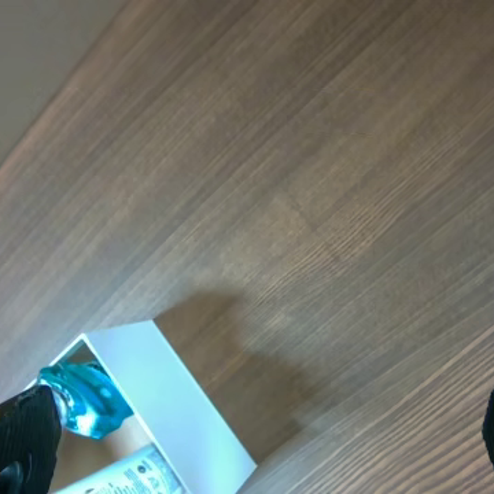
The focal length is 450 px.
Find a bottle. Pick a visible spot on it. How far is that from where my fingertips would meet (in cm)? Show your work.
Where the fingertips would meet: pixel (281, 408), depth ≈ 9.5 cm
Bottle: pixel (89, 402), depth ≈ 34.3 cm
Forward = object depth - fingertip depth = 34.3 - 9.5 = 24.8 cm
Right of the fingertips ≈ -14.9 cm
Down from the fingertips ≈ 8.7 cm
Straight-line distance = √(forward² + right² + down²) = √(24.8² + (-14.9)² + 8.7²) = 30.2 cm
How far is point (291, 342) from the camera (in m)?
0.429
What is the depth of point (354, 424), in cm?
40.7
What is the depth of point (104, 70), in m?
0.512
